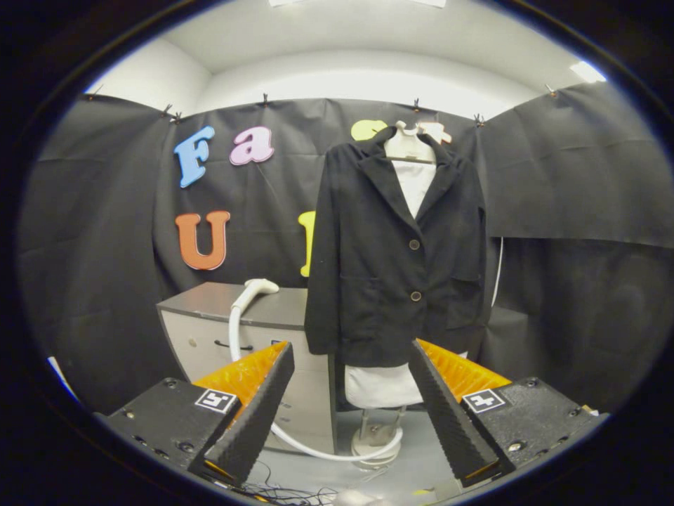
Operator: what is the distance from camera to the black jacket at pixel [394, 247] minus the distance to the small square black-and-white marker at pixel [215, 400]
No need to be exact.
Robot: 16 in
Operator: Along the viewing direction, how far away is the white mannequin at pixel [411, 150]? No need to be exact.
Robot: 20 in
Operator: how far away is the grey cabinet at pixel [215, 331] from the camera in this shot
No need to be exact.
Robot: 20 in
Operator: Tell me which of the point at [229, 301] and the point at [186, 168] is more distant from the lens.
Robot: the point at [186, 168]
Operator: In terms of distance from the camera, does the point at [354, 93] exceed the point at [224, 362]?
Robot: yes
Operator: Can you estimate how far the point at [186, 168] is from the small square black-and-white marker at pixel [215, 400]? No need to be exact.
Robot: 47 in
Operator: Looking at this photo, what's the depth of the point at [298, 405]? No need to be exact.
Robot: 21 in
